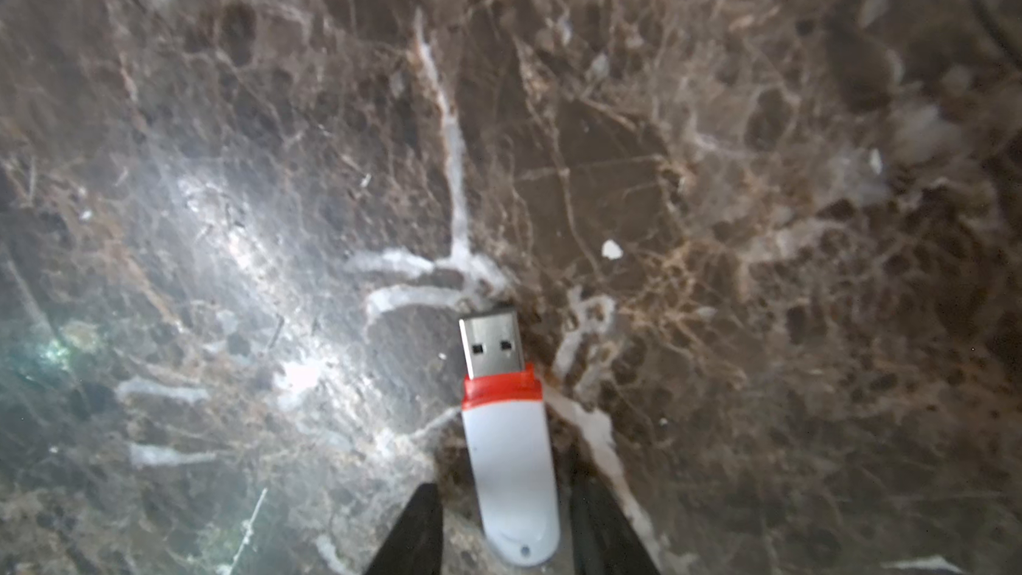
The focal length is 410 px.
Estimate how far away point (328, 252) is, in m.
0.089
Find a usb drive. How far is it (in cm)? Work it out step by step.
Position in the image: (505, 417)
Edge pixels: (488, 313), (527, 566)
Size in pixels = √((527 − 488)² + (566 − 313)²) = 256 px
Actual size ≈ 5.6 cm
Distance from the camera = focal length × actual size ÷ size in pixels = 410 × 5.6 ÷ 256 = 9.0 cm
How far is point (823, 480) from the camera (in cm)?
9.2
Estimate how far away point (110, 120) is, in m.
0.087
